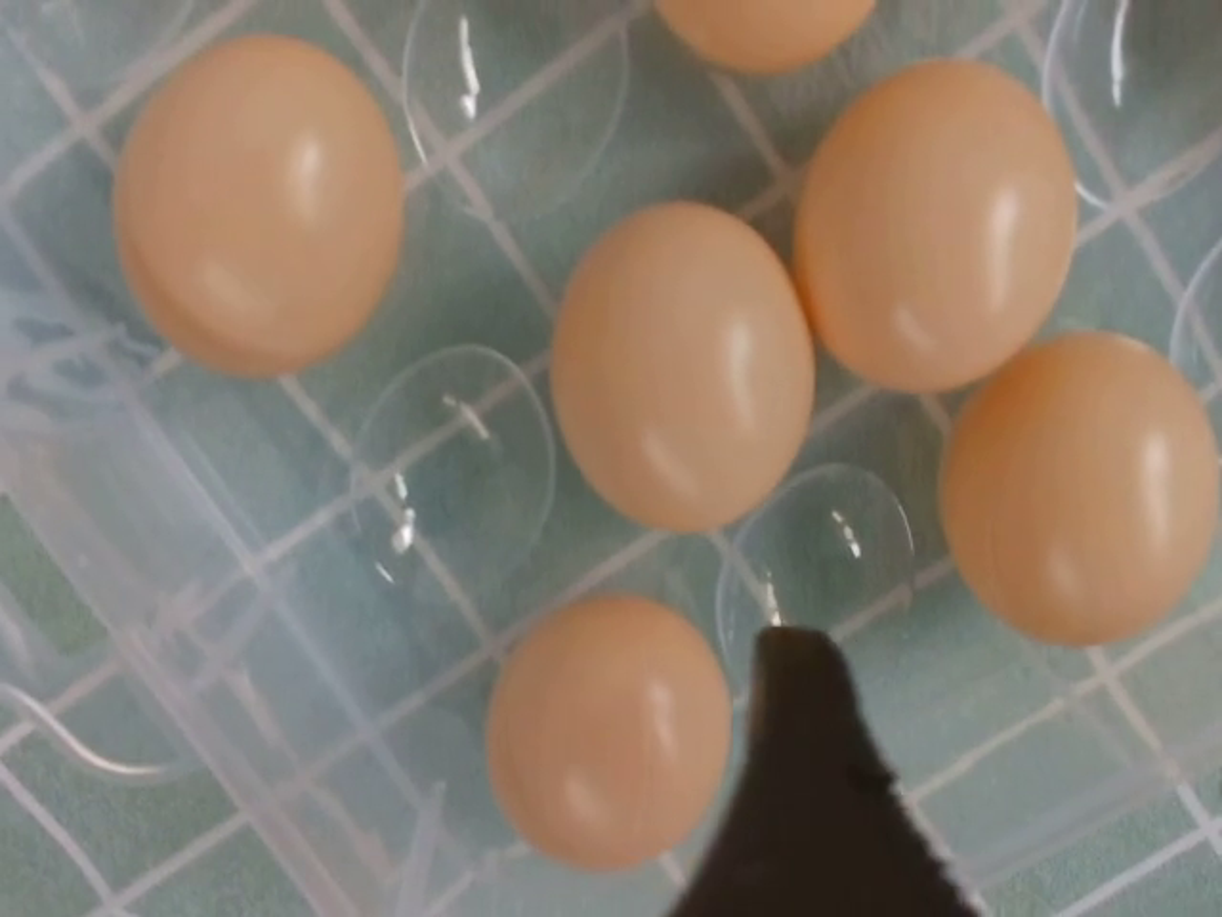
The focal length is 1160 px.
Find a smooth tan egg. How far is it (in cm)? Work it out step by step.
Location: (260, 180)
Edges: (126, 273), (395, 139)
Apparent span = √((395 - 126)² + (273 - 139)²) = 301 px
Actual span ≈ 4.6 cm
Depth = focal length · actual span / apparent span = 1160 · 4.6 / 301 = 17.7 cm
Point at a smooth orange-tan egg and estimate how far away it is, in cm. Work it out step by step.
Location: (608, 717)
Edges: (609, 597), (609, 870)
Apparent span = 870 - 597 = 273 px
Actual span ≈ 4.7 cm
Depth = focal length · actual span / apparent span = 1160 · 4.7 / 273 = 20.0 cm
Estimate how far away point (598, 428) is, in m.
0.18
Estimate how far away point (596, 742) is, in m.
0.20
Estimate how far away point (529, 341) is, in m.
0.22
